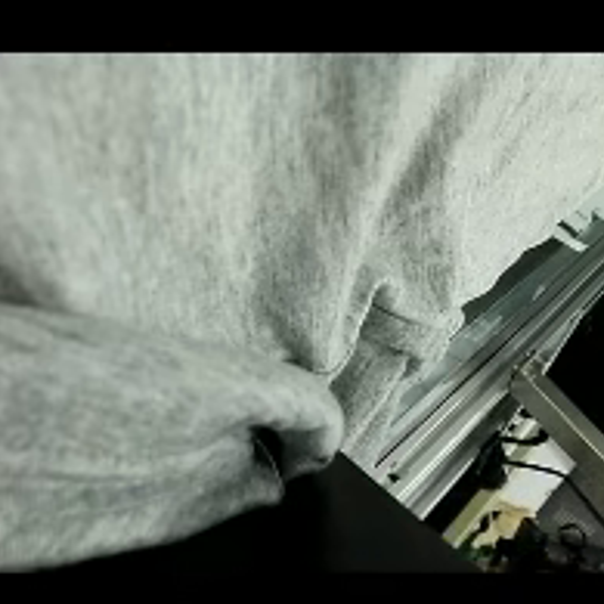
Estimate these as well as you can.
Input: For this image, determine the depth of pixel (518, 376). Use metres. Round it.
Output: 0.49 metres
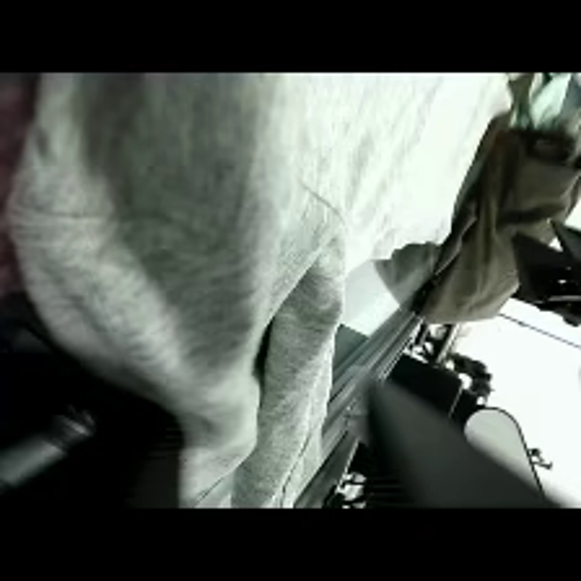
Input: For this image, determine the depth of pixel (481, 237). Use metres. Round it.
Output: 0.80 metres
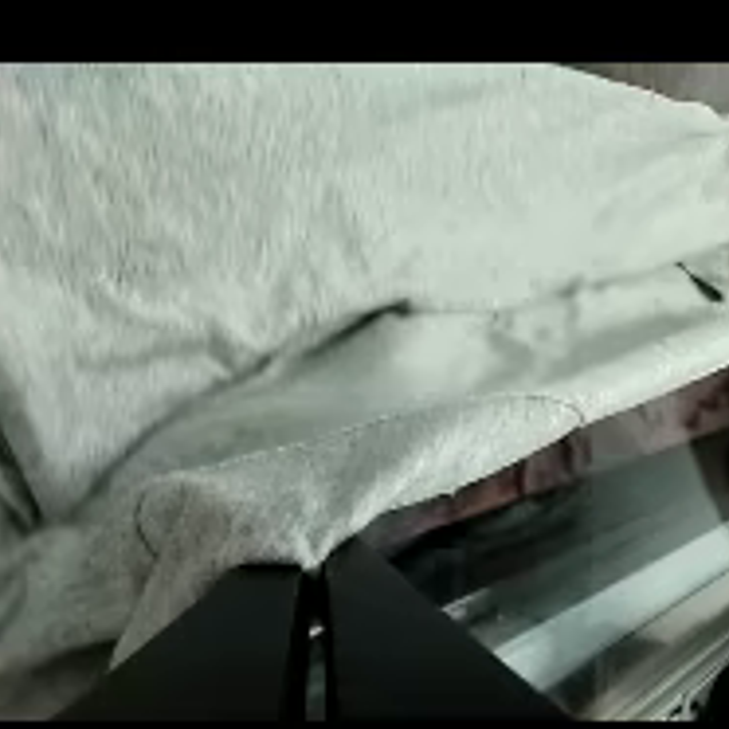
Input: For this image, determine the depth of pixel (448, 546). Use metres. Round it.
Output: 0.47 metres
